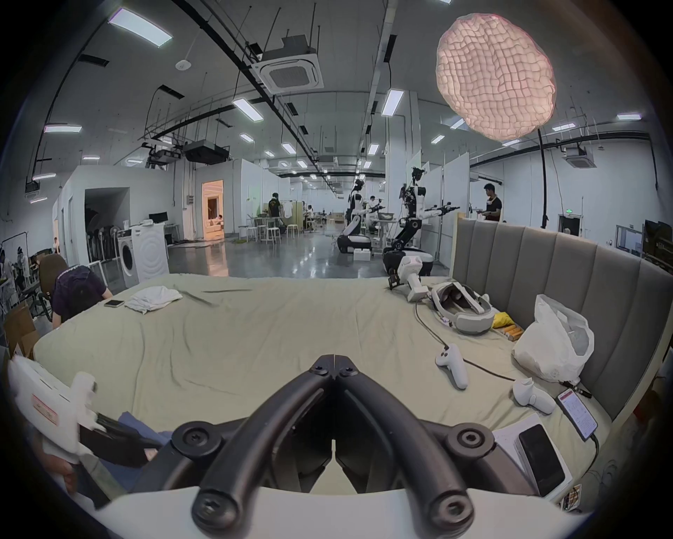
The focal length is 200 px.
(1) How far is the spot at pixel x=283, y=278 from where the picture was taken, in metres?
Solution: ~1.058 m
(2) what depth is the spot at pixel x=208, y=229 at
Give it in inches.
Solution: ~253.0 in
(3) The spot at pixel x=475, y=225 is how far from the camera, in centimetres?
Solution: ~79.7 cm
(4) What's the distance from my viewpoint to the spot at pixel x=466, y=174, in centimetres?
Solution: ~210.3 cm
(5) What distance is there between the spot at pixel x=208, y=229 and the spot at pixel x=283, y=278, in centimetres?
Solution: ~721.4 cm
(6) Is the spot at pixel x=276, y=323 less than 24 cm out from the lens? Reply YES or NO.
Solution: NO
